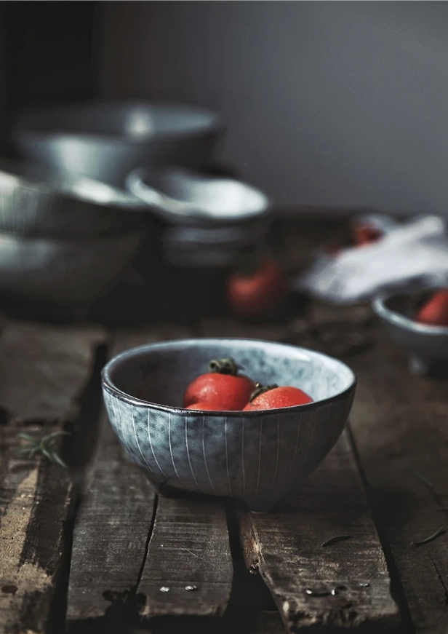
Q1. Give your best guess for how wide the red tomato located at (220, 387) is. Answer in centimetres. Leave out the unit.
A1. 3.9

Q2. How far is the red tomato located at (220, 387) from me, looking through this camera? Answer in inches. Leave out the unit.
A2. 28.1

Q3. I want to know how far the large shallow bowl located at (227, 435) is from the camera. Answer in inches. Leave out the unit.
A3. 26.0

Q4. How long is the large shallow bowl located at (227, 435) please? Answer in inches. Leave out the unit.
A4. 5.0

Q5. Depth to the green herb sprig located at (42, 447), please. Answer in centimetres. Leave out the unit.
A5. 77.7

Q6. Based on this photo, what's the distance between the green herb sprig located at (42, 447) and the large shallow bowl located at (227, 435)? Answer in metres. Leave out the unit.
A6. 0.163

